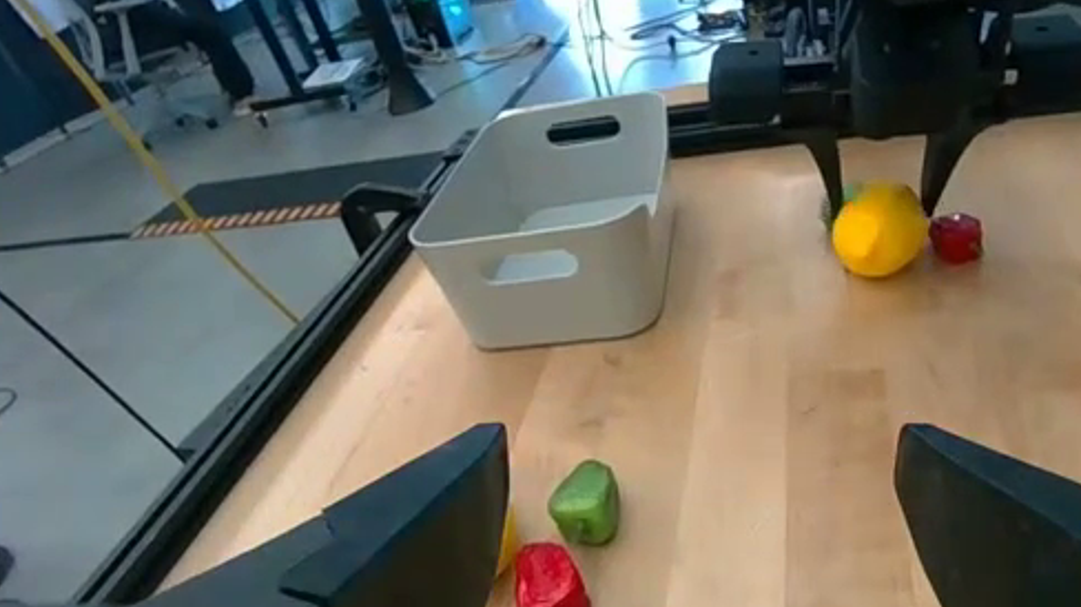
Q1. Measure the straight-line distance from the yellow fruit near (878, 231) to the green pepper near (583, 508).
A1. 0.231 meters.

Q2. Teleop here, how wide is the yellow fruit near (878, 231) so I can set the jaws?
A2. 0.052 meters.

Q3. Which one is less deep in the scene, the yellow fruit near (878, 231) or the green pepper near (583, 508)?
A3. The green pepper.

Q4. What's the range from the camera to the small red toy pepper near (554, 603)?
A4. 0.273 meters.

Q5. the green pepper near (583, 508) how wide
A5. 0.030 meters.

